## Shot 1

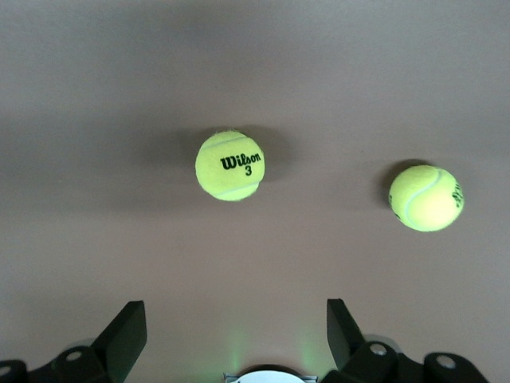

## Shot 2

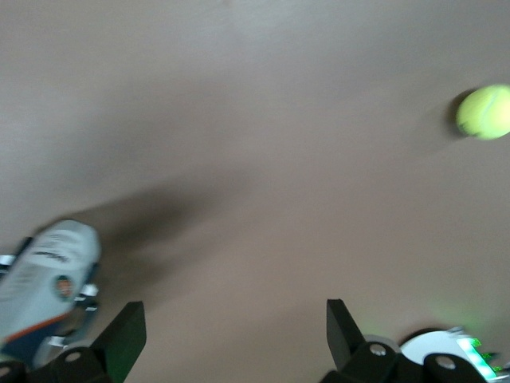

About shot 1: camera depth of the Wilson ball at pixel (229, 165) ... 27.7 centimeters
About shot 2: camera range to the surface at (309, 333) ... 57.2 centimeters
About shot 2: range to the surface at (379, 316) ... 58.3 centimeters
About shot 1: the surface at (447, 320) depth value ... 47.5 centimeters
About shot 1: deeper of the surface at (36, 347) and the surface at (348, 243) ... The surface at (36, 347)
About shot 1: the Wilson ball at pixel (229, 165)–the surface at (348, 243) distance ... 20.9 centimeters
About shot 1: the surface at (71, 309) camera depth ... 51.1 centimeters
